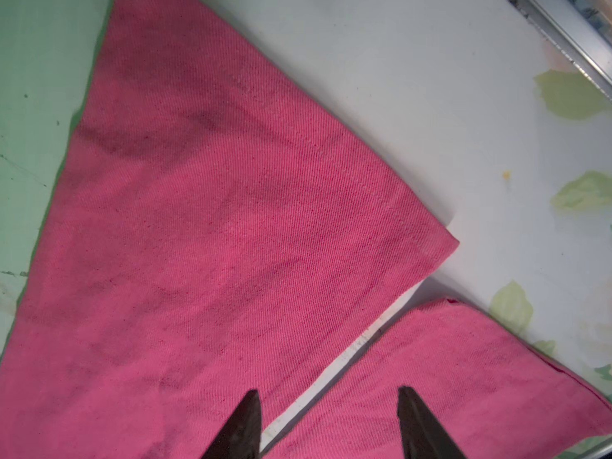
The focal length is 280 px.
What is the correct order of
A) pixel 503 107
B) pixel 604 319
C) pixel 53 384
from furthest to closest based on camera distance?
pixel 53 384
pixel 604 319
pixel 503 107

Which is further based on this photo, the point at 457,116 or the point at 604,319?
the point at 604,319

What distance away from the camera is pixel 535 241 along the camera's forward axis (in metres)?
0.170

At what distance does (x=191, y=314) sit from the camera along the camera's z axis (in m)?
0.210

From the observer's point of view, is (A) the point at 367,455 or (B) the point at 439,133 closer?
(B) the point at 439,133

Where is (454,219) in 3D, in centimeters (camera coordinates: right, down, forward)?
(9.2, -0.6, 16.9)

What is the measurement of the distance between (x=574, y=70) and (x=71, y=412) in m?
0.443

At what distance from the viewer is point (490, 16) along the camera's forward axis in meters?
0.131

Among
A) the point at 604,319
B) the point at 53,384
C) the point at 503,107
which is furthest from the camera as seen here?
the point at 53,384

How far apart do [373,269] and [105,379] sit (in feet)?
0.793

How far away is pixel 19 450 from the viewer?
296 millimetres

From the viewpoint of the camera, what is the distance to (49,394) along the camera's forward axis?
259 millimetres

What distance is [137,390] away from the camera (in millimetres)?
246

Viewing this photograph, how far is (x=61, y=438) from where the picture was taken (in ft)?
0.924

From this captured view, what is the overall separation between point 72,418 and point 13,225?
18.4cm

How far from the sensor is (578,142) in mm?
147

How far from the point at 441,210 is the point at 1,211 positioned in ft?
0.929

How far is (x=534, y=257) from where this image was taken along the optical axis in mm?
174

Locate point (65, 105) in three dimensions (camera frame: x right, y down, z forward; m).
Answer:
(-0.133, -0.064, 0.165)

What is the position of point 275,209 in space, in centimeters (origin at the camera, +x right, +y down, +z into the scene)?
(-1.8, -1.1, 17.4)

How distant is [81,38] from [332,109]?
132 millimetres

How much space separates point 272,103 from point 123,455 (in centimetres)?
34.4
